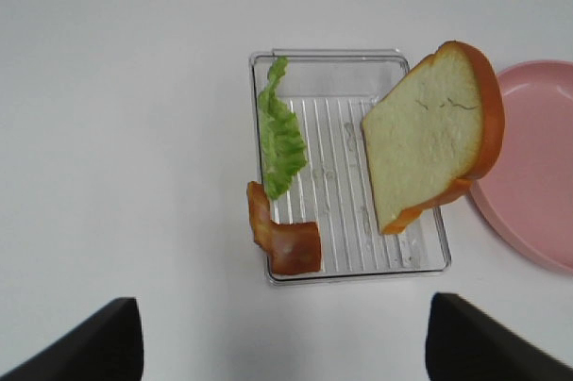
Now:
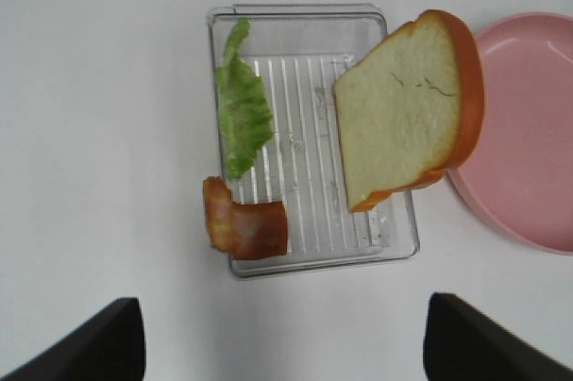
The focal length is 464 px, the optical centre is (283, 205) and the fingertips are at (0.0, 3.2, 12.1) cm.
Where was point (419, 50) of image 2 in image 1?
[441, 76]
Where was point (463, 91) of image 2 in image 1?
[483, 102]
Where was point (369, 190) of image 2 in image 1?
[399, 209]
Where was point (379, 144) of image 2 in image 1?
[408, 165]
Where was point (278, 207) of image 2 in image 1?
[312, 227]
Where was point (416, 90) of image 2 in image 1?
[440, 110]
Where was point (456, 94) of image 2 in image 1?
[477, 106]
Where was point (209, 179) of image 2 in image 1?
[252, 182]
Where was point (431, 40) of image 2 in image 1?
[451, 65]
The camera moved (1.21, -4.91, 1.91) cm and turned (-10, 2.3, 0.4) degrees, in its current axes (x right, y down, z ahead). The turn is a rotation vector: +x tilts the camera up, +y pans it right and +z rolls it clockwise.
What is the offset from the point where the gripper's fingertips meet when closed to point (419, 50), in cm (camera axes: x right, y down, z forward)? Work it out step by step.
In image 1: (441, 76)
Lens distortion: small
Without the rotation = (441, 76) rotated by (10, -2.3, -0.4) degrees = (429, -15)
Disparity in y = -15 - 50 = -65 px
Pixels from centre = -15 - 205 = -220 px
Depth = (focal length * move down - pixels from centre * move ahead) / disparity = (464 * (-4.91) - (-220) * 1.91) / (-65) = (-2278.24 - (-420.2)) / (-65) = -1858.04 / (-65) = 28.6 cm
Right of the camera = (x - centre x) * depth / focal length = (419 - 283) * 28.6 / 464 = 8.4 cm
Down from the camera = (y - centre y) * depth / focal length = (50 - 205) * 28.6 / 464 = -9.6 cm
From the fingertips = (right, down, depth) - fingertips = (8.4, -9.6, 28.6) - (0.0, 3.2, 12.1) = (8.4, -12.8, 16.5) cm
Would the fingertips close on that exact spot? no
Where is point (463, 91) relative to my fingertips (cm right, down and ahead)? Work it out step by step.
In image 1: (483, 102)
Lens distortion: small
Without the rotation = (483, 102) rotated by (10, -2.3, -0.4) degrees = (471, 14)
Disparity in y = 14 - 91 = -77 px
Pixels from centre = 14 - 205 = -191 px
Depth = (focal length * move down - pixels from centre * move ahead) / disparity = (464 * (-4.91) - (-191) * 1.91) / (-77) = (-2278.24 - (-364.81)) / (-77) = -1913.43 / (-77) = 24.8 cm
Right of the camera ~ 9.5 cm
Down from the camera ~ -6.1 cm
From the fingertips = (right, down, depth) - fingertips = (9.5, -6.1, 24.8) - (0.0, 3.2, 12.1) = (9.5, -9.3, 12.7) cm
Would the fingertips close on that exact spot? no
